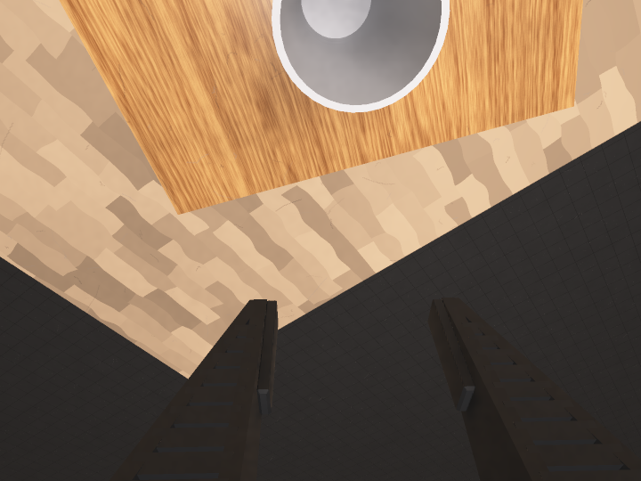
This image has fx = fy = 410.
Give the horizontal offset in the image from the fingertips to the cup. right 18 mm
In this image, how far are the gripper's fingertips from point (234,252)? about 258 mm
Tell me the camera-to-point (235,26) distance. about 244 mm
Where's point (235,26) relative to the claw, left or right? left
